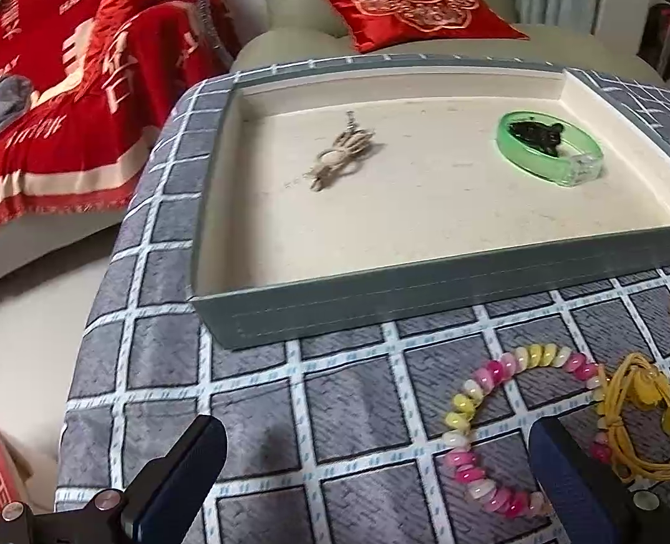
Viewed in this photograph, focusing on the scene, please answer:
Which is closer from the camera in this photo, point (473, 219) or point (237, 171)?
point (473, 219)

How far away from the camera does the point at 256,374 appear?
145mm

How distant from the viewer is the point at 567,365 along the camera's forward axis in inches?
5.02

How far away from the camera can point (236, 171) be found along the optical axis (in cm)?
22.2

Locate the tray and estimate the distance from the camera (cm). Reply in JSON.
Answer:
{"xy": [435, 283], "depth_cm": 13.5}

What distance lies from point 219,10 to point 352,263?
1315 millimetres

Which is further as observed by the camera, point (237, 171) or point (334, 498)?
point (237, 171)

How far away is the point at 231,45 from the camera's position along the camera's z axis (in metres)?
1.170

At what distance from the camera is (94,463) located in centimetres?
11.9

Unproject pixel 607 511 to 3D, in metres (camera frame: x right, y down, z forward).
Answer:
(0.055, 0.048, 0.052)

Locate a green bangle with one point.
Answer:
(551,149)

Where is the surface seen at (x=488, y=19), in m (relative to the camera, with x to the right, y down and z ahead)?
(0.339, -0.615, 0.722)

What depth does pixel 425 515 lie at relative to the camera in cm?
10.2

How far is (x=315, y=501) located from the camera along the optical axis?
0.111 m

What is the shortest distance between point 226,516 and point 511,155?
0.776 feet

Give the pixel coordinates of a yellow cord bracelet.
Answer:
(644, 421)

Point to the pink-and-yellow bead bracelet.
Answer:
[498, 421]

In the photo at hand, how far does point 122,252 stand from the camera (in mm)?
195

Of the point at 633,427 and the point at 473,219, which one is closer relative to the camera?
the point at 633,427

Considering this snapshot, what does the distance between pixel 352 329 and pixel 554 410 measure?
0.085m

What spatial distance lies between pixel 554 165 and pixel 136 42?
75.3 cm

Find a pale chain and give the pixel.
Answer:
(342, 152)
